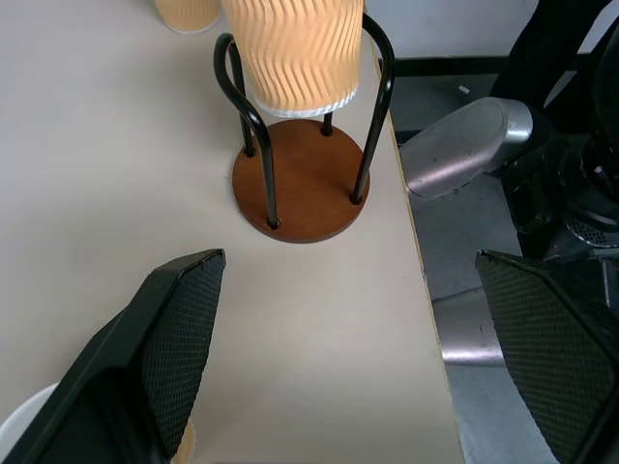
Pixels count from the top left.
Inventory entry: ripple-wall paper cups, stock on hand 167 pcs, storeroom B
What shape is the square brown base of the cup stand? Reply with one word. Round
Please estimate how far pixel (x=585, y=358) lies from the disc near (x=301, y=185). Just about 23.3 cm.
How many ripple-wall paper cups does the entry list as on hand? 167 pcs
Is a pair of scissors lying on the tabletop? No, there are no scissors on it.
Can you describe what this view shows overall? A gripper's two textured fingers reach over a pale tabletop. Beyond them, a ridged tan cup sits in a stand with a round brown base and curved supports. Past the table's right edge, some silvery and dark equipment is visible.
